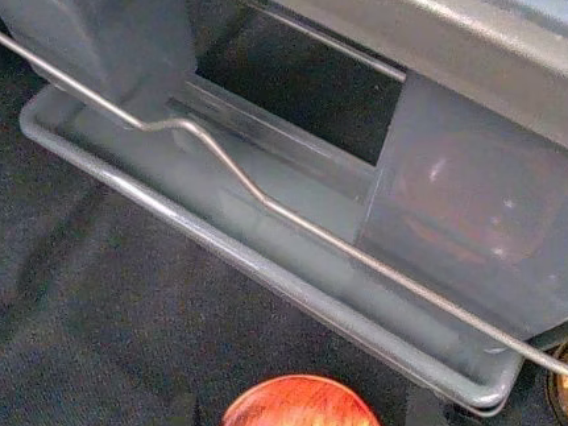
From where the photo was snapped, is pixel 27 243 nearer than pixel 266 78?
Yes

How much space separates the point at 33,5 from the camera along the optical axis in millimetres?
154

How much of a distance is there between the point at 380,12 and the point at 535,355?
9.7 centimetres

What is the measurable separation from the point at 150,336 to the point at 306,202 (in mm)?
87

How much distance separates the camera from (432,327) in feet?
0.649

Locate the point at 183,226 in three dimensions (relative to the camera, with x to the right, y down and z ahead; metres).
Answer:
(-0.040, 0.005, 0.207)

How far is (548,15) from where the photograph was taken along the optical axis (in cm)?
6.5

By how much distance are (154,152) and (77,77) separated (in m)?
0.060

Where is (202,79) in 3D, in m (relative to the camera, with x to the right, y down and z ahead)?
(-0.038, -0.063, 0.243)

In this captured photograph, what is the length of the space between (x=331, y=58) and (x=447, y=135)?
7.21 inches

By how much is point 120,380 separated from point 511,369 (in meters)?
0.148

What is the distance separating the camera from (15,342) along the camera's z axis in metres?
0.207

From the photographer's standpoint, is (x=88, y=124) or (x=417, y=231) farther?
(x=88, y=124)

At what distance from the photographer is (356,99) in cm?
26.1

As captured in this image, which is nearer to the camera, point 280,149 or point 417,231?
point 417,231

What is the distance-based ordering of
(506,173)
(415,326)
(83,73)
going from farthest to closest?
1. (415,326)
2. (83,73)
3. (506,173)

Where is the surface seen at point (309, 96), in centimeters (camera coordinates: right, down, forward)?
(1.2, -5.8, 26.0)

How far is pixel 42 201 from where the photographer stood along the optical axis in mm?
231

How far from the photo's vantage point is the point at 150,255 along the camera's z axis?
22.2 centimetres

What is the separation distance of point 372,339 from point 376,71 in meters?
0.142

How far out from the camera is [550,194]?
0.096 metres

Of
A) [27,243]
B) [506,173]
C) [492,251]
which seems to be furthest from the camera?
[27,243]

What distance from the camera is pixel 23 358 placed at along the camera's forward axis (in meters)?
0.205
